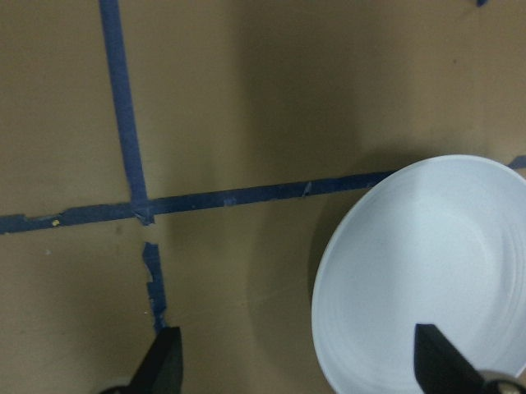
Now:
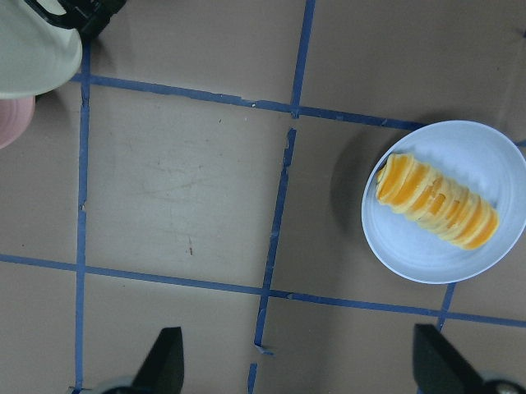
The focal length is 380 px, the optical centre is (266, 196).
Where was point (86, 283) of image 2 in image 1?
out of view
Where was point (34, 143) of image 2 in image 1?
out of view
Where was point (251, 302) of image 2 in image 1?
out of view
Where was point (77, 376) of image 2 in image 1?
out of view
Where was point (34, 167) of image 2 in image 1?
out of view
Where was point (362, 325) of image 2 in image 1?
out of view
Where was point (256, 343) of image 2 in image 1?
out of view
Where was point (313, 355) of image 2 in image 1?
out of view
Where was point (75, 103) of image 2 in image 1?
out of view
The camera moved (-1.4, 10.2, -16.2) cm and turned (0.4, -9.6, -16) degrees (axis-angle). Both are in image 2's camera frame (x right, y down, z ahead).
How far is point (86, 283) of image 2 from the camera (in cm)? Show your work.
Match in image 1: out of view, so can't triangulate
Depth by eye ≈ 49.1 cm
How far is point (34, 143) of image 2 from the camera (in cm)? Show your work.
Match in image 1: out of view, so can't triangulate
Depth by eye ≈ 44.5 cm
